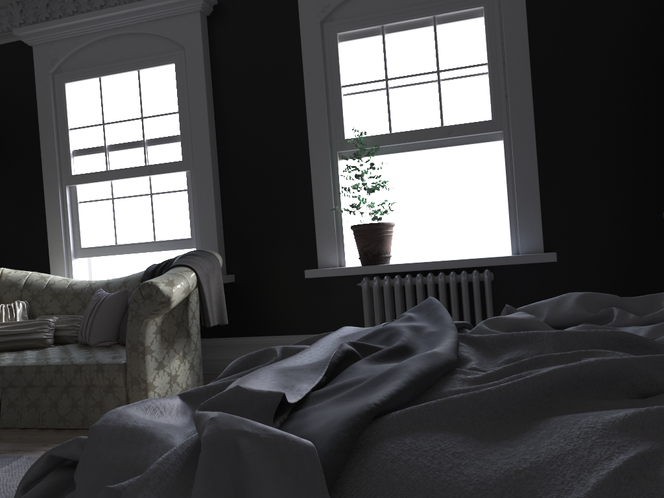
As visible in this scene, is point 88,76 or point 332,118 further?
point 88,76

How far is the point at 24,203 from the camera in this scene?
5.94 m

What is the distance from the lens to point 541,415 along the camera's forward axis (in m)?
1.15

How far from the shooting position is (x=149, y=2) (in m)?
5.21

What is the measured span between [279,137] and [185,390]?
2368 millimetres

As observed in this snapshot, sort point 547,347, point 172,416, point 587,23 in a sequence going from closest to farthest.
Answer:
point 172,416 < point 547,347 < point 587,23

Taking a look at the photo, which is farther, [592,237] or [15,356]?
[592,237]

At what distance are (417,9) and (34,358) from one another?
400cm

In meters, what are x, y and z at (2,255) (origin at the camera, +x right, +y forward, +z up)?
(-3.45, 6.03, 0.05)

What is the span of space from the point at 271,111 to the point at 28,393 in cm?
300

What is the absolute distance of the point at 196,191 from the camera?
5.26 meters

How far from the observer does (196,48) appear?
17.1ft

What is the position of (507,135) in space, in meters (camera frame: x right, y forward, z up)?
(1.39, 4.55, 0.99)

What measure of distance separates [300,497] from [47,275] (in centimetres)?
512

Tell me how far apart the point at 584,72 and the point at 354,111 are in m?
1.84

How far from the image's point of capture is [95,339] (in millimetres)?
4409

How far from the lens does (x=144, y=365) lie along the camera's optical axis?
146 inches

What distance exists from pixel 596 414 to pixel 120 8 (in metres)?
5.55

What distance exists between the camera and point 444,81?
4696 mm

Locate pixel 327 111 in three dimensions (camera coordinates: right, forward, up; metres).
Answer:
(-0.04, 4.95, 1.29)

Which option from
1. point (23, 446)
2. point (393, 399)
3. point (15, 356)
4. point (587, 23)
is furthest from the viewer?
point (587, 23)

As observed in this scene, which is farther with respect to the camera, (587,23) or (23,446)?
(587,23)

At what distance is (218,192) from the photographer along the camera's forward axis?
5.31 m
